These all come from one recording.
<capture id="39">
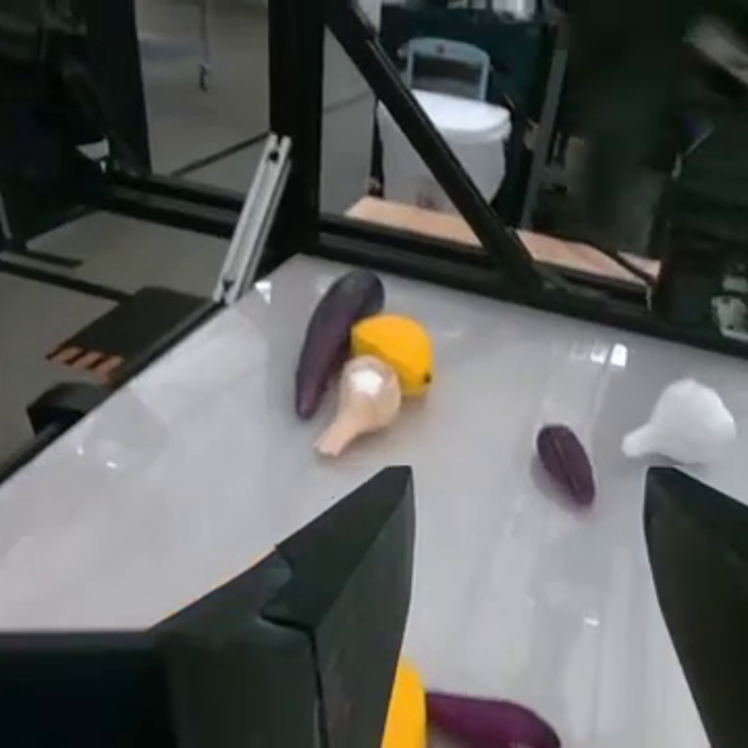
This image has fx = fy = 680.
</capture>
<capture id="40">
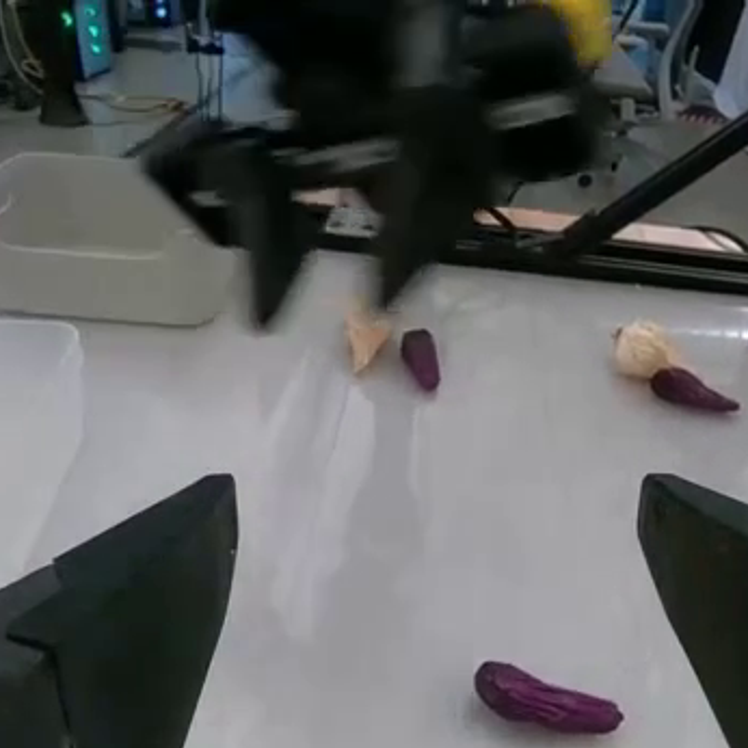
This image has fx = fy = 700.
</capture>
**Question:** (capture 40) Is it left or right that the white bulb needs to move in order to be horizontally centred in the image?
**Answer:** left

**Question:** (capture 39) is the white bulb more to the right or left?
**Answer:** right

